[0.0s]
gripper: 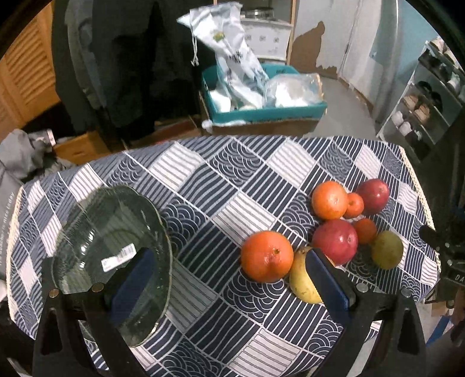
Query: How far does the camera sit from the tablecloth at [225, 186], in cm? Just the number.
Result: 28.4
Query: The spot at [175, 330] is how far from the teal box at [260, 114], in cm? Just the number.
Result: 47.9
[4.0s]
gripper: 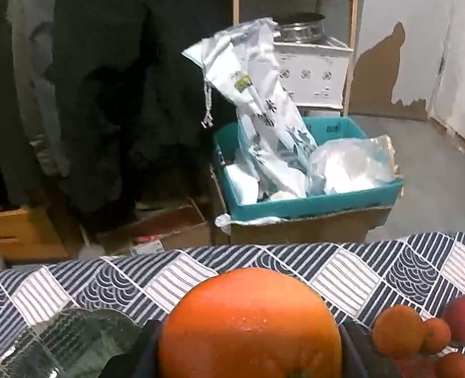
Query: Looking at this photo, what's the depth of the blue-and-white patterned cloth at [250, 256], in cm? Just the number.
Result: 40.0
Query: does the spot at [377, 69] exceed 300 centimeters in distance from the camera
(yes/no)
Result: No.
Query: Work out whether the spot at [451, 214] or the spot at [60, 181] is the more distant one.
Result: spot at [451, 214]
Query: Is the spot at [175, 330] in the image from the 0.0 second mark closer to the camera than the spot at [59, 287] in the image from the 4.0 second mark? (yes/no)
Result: Yes.
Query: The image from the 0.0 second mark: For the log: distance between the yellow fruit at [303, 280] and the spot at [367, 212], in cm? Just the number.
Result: 20.4
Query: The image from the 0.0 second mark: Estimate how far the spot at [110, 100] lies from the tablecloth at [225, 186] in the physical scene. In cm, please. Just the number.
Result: 39.9
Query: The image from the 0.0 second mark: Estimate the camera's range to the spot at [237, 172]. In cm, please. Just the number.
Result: 30.2
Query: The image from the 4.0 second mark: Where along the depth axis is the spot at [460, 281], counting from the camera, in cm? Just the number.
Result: 37.5
